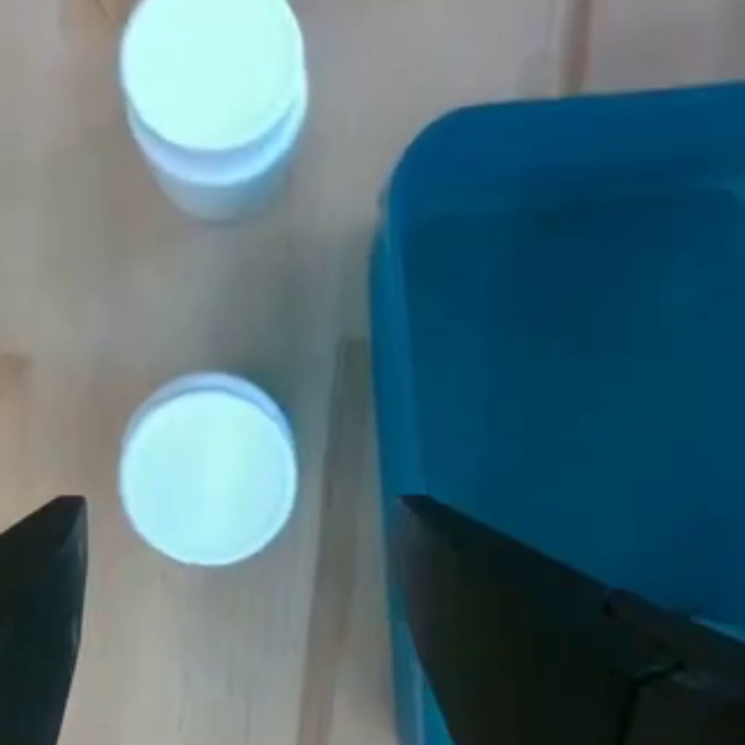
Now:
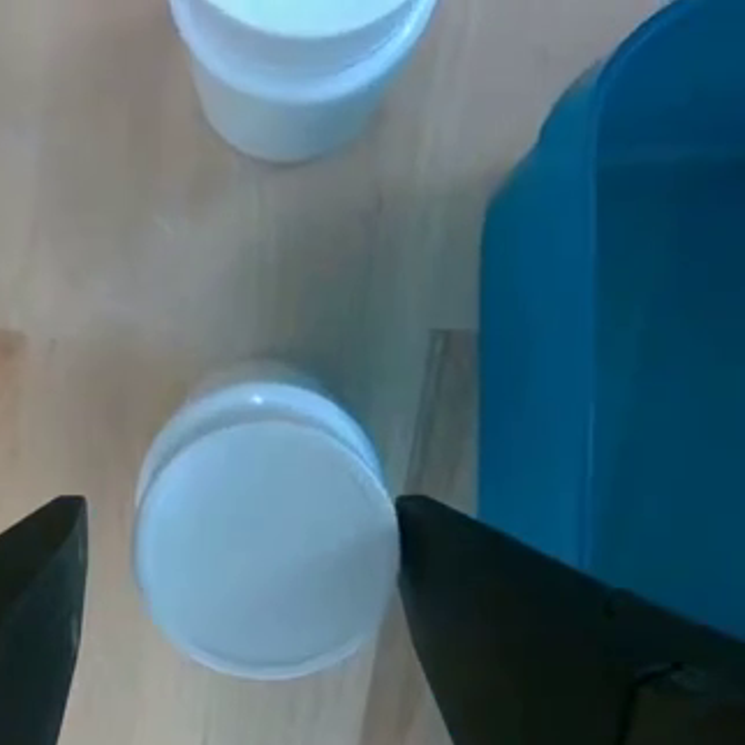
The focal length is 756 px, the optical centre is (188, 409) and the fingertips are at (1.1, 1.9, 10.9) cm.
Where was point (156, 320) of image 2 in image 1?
[128, 342]
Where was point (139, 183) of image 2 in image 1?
[113, 241]
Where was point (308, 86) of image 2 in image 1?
[226, 174]
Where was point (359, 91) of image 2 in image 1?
[262, 174]
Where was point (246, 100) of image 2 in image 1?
[185, 186]
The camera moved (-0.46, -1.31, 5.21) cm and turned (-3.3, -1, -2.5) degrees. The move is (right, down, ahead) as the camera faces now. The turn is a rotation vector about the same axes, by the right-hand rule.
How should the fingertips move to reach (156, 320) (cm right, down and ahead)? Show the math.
Same point in image 1: (128, 342)
Lens distortion: small
With the camera's turn undone = (128, 342) rotated by (3.3, 1, 2.5) degrees = (145, 296)
Parallax in y = 296 - 320 = -24 px
Pixels from centre = 296 - 409 = -113 px
Depth = (focal length · move down - pixels from centre · move ahead) / parallax = (756 · (-1.31) - (-113) · 5.21) / (-24) = (-990.36 - (-588.73)) / (-24) = -401.63 / (-24) = 16.7 cm
Right of the camera = (x - centre x) · depth / focal length = (156 - 188) · 16.7 / 756 = -0.7 cm
Down from the camera = (y - centre y) · depth / focal length = (320 - 409) · 16.7 / 756 = -2.0 cm
From the fingertips = (right, down, depth) - fingertips = (-0.7, -2.0, 16.7) - (1.1, 1.9, 10.9) = (-1.8, -3.9, 5.8) cm
Would closing now pinch that exact spot? no
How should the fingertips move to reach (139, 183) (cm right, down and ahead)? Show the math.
Same point in image 1: (113, 241)
Lens distortion: small
With the camera's turn undone = (113, 241) rotated by (3.3, 1, 2.5) degrees = (134, 192)
Parallax in y = 192 - 183 = 9 px, too small to triangulate
Depth ≈ 16.1 cm
Right of the camera = (x - centre x) · depth / focal length = (139 - 188) · 16.1 / 756 = -1.0 cm
Down from the camera = (y - centre y) · depth / focal length = (183 - 409) · 16.1 / 756 = -4.8 cm
From the fingertips = (right, down, depth) - fingertips = (-1.0, -4.8, 16.1) - (1.1, 1.9, 10.9) = (-2.1, -6.7, 5.2) cm
Would closing now pinch that exact spot? no
